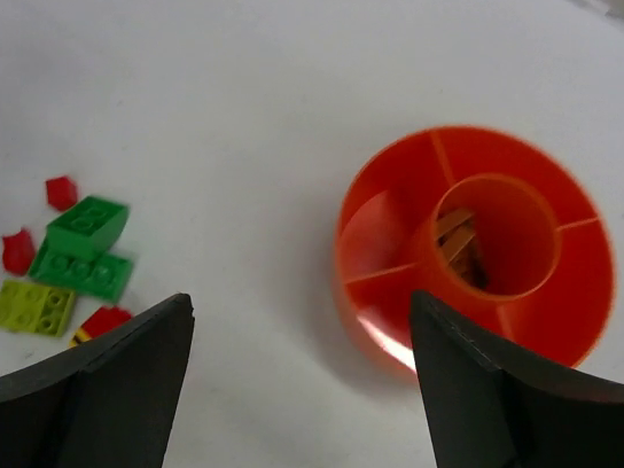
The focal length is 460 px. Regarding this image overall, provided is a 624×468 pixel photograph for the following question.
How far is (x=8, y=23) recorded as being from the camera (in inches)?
15.17

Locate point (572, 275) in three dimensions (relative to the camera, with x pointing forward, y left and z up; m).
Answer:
(0.262, -0.153, -0.025)

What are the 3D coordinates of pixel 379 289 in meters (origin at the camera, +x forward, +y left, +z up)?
(0.258, -0.038, -0.032)

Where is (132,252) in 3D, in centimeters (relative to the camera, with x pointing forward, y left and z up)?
(32.6, 12.9, -1.4)

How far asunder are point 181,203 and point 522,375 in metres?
0.30

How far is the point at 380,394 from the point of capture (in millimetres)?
301

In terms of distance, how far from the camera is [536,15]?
411mm

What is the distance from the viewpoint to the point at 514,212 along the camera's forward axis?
9.34 inches

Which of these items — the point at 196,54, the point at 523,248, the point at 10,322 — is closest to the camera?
the point at 523,248

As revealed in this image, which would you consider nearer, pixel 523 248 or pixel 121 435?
pixel 121 435

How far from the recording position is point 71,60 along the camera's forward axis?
1.234ft

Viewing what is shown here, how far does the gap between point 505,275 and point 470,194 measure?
0.05m

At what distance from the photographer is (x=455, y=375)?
0.10 m

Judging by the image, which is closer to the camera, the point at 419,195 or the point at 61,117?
the point at 419,195

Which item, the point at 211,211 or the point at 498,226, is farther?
the point at 211,211

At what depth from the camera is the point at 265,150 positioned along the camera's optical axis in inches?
13.99

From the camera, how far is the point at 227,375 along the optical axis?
0.30 m

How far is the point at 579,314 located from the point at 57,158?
370 mm

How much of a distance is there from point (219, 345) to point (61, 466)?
0.24 metres

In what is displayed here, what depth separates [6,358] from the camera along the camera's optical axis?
0.30 metres

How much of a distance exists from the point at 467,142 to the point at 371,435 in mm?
194

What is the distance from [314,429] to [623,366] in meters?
0.22

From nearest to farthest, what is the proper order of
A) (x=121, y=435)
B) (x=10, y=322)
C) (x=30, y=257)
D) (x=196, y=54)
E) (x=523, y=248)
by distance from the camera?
1. (x=121, y=435)
2. (x=523, y=248)
3. (x=10, y=322)
4. (x=30, y=257)
5. (x=196, y=54)
